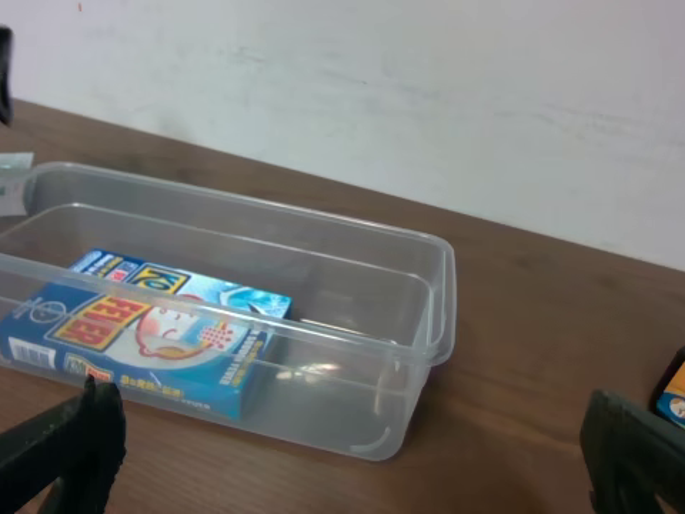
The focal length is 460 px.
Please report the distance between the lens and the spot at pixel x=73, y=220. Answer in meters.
0.367 m.

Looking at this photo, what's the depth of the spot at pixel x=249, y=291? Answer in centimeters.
34.6 cm.

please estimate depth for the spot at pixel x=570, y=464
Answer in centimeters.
28.9 cm.

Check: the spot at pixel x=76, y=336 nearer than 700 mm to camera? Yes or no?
Yes.

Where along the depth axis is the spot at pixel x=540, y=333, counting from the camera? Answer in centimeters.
40.5 cm.

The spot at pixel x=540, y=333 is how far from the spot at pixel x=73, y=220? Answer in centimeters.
40.0 cm.

